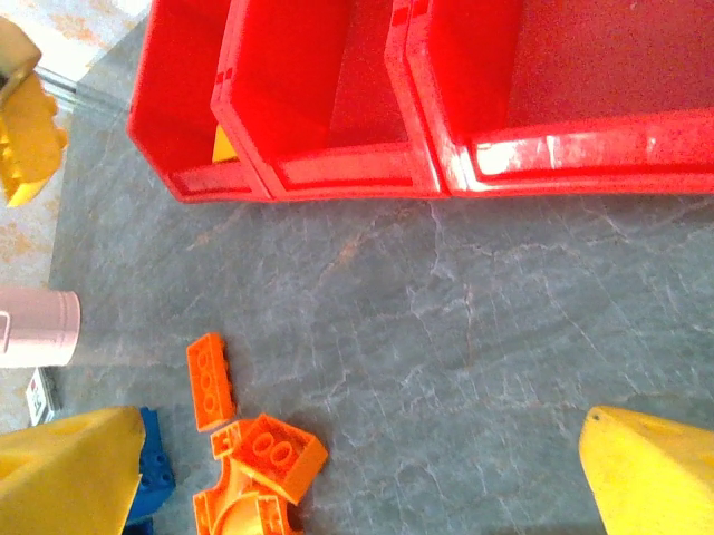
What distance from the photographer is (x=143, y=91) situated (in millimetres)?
313

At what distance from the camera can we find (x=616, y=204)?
18.1 cm

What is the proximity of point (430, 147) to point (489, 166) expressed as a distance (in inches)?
1.01

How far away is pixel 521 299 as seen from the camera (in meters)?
0.200

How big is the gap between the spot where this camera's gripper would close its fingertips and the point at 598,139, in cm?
12.6

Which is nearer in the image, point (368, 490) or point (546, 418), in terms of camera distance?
point (546, 418)

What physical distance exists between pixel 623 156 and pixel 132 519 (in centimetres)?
39.5

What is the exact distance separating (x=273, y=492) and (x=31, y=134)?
0.216 m

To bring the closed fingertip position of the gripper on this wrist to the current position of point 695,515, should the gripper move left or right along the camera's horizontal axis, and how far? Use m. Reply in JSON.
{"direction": "right", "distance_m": 0.049}

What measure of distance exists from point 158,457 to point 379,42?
1.153 feet

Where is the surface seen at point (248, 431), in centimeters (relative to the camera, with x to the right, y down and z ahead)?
(-6.9, 10.2, 26.4)

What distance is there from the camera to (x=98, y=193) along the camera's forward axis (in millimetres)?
536

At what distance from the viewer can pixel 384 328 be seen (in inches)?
9.60

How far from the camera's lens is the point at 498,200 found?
0.701ft

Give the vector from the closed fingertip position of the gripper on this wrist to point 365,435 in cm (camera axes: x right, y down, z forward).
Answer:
(0.2, 6.0, 14.7)

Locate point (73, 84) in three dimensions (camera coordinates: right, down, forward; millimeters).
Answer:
(-468, -292, 700)

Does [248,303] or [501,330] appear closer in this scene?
[501,330]

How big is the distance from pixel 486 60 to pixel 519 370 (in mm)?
139

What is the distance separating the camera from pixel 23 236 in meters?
0.640

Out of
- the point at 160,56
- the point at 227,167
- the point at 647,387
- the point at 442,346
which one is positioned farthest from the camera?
the point at 160,56

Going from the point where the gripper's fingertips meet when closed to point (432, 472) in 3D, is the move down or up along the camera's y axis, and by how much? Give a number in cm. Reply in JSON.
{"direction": "down", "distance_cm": 6.7}

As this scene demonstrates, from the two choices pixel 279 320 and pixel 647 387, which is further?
pixel 279 320

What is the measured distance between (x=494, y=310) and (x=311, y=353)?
0.399 ft

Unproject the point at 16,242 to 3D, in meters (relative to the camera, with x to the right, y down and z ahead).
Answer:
(-0.505, -0.031, 0.632)

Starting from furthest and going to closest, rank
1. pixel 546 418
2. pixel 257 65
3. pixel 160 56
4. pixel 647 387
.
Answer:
pixel 160 56 → pixel 257 65 → pixel 546 418 → pixel 647 387

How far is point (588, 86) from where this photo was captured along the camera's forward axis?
19.3 cm

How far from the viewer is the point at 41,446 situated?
0.072 meters
